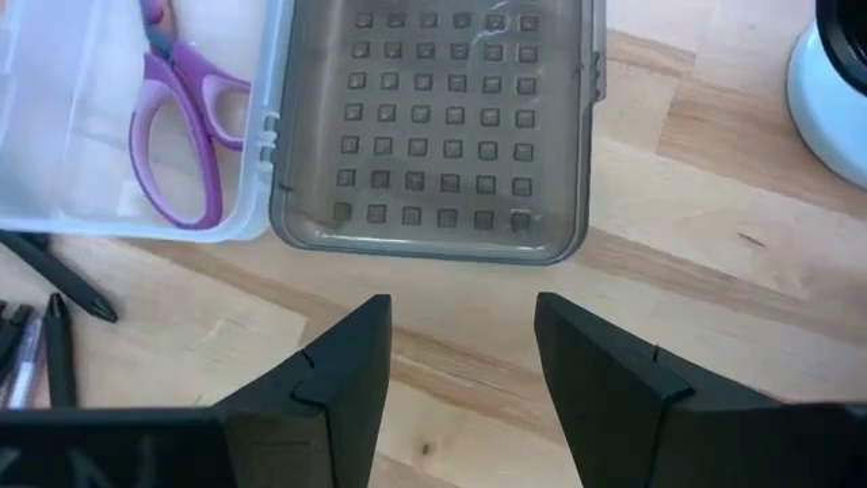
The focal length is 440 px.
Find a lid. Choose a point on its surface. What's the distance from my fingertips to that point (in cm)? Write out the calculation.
Where the fingertips would meet: pixel (475, 320), depth ~ 10.9 cm
Lid: pixel (428, 99), depth ~ 21.9 cm
Ahead = object depth - fingertip depth = 21.9 - 10.9 = 11.0 cm
Right of the fingertips ~ -1.2 cm
Down from the fingertips ~ -9.1 cm
Straight-line distance = sqrt(ahead**2 + right**2 + down**2) = sqrt(11.0**2 + (-1.2)**2 + (-9.1)**2) = 14.3 cm
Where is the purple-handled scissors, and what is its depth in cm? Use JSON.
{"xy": [184, 80], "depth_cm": 22.6}
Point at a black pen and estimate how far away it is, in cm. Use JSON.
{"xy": [73, 286], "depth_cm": 21.9}
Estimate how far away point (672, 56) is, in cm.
22.1
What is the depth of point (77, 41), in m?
0.236
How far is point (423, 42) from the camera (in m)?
0.225
